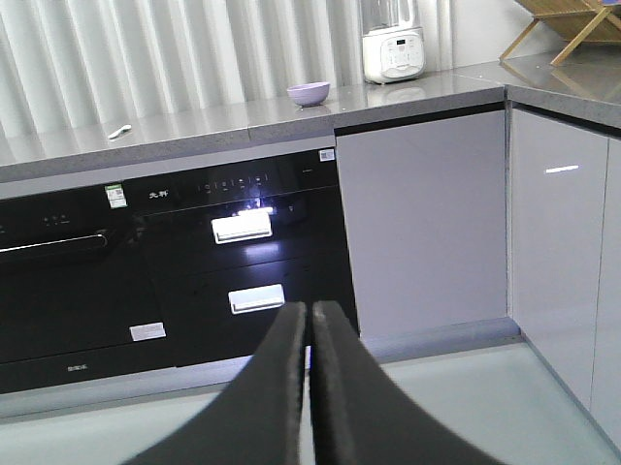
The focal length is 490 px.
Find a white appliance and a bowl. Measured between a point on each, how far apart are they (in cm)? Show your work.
White appliance: pixel (393, 44), depth ≈ 163.3 cm
Bowl: pixel (309, 94), depth ≈ 143.4 cm
Difference in the image plane ≈ 35.6 cm
Depth difference = 163.3 - 143.4 = 19.9 cm
Distance = √(difference in the image plane² + depth difference²) = √(35.6² + 19.9²) = 40.8 cm
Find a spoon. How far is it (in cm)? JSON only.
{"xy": [119, 131], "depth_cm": 153.7}
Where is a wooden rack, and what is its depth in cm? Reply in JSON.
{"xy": [572, 23], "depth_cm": 156.0}
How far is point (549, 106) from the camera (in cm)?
107.1
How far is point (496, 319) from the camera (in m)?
1.564
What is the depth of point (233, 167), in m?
1.333
